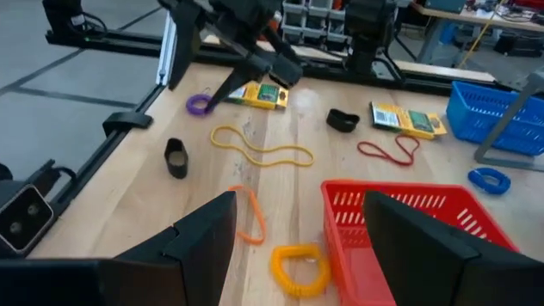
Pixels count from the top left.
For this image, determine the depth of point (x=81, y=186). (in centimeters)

~29.8cm

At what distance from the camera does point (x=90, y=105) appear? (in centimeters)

~185.9cm

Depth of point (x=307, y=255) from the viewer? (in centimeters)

~26.2cm

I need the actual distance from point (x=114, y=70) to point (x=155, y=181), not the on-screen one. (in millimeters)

~2405mm

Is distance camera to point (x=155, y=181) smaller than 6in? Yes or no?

No

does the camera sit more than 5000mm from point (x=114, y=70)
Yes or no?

No

